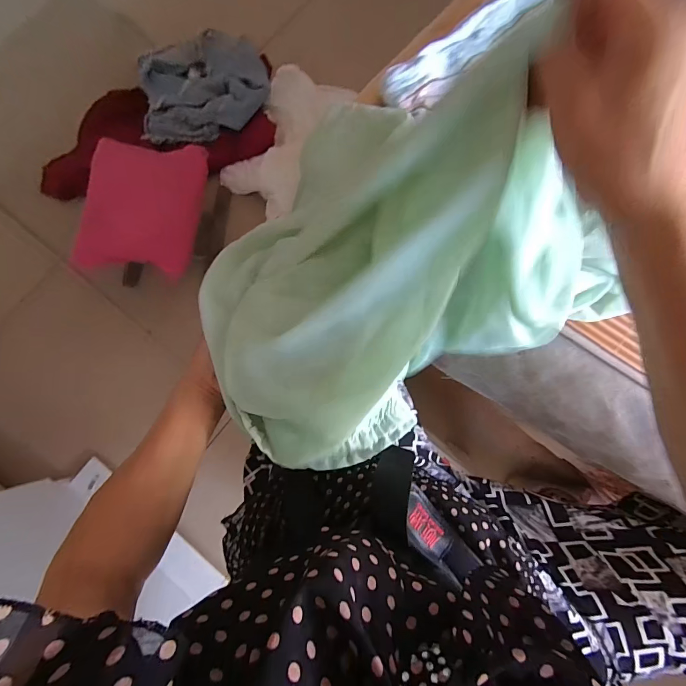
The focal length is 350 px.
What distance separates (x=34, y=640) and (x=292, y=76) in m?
1.142

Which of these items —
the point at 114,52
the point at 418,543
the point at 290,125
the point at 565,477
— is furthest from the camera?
the point at 114,52

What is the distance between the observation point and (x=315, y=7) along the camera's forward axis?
1038 mm

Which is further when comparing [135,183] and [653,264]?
[135,183]

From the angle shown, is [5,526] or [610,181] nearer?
[610,181]

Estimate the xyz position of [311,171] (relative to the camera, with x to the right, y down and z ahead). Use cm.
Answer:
(-3.7, -20.5, 42.5)

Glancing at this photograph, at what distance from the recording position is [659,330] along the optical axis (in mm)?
183

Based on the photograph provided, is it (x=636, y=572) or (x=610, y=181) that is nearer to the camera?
(x=610, y=181)

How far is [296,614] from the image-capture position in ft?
0.475

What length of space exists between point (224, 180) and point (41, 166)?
46.7cm

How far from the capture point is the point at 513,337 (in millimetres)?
349

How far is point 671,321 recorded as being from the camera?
17.7 cm

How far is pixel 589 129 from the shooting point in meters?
0.163

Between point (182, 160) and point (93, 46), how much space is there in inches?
26.02

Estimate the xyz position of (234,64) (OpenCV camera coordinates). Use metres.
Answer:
(-0.278, -0.711, 0.906)

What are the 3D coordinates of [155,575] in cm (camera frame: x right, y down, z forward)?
(-36.3, 45.1, 68.8)

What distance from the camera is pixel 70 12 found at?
101.6cm

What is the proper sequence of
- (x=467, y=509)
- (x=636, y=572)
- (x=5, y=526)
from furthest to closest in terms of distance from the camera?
(x=5, y=526), (x=636, y=572), (x=467, y=509)

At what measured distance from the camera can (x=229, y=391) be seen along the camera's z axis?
0.324 meters

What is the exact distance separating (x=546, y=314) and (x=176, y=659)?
0.349 meters

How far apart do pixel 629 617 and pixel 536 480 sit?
1.510 feet

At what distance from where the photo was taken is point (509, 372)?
0.405 meters

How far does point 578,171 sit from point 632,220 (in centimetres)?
3.5
